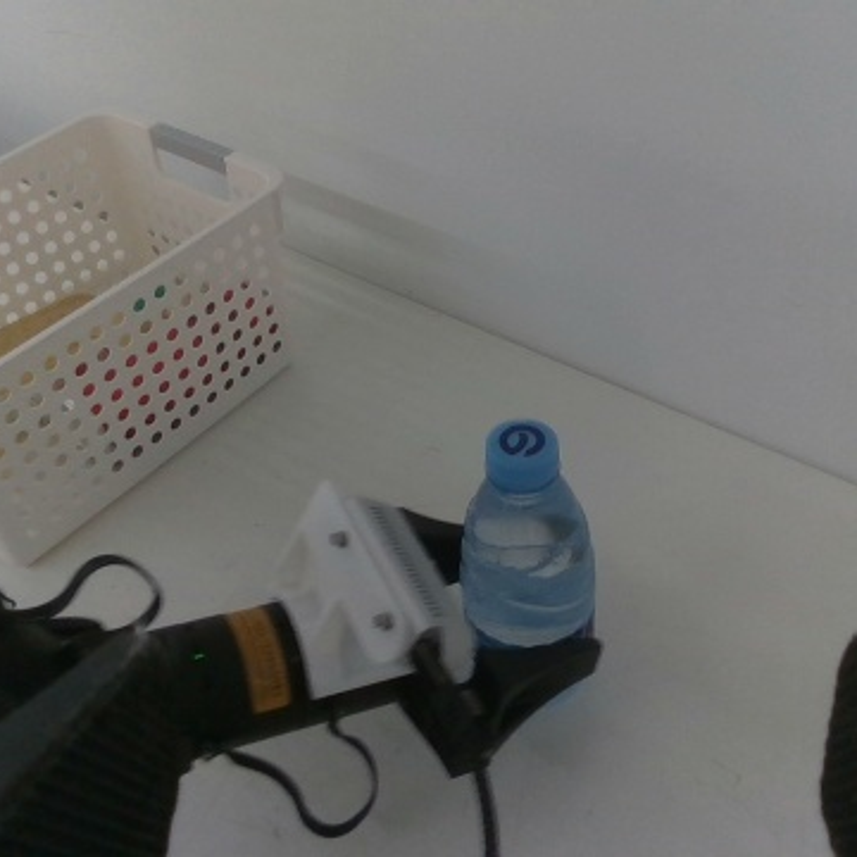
1. The bottle at (529, 560) within 20 cm of the fingers' ends? True or false?
false
